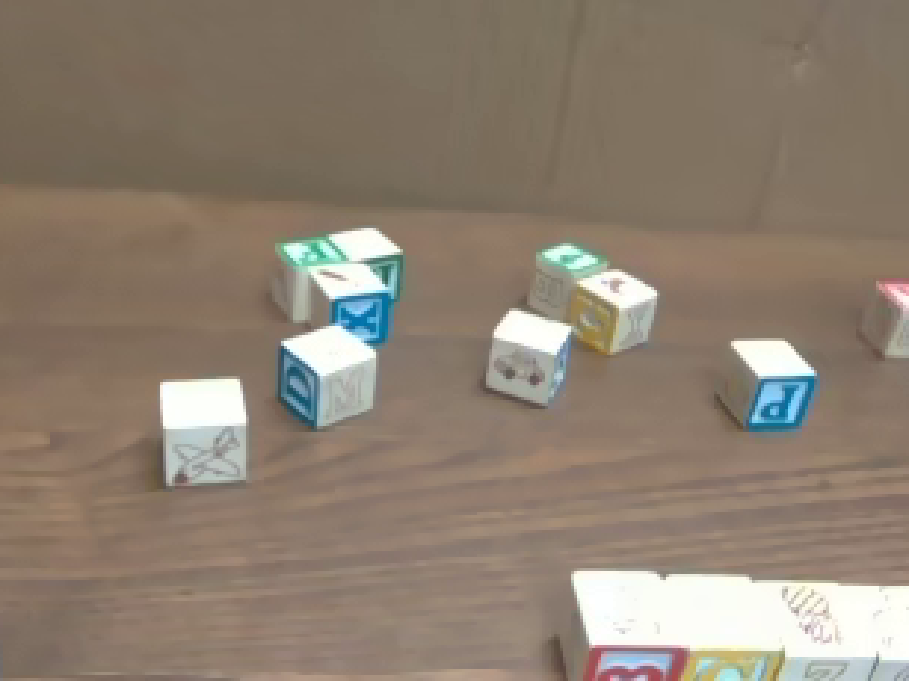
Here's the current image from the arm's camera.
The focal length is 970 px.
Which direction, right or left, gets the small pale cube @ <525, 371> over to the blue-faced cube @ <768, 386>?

right

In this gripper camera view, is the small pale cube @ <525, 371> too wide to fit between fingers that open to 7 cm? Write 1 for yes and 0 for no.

0

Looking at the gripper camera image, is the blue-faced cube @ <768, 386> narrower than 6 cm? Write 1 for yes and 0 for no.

1

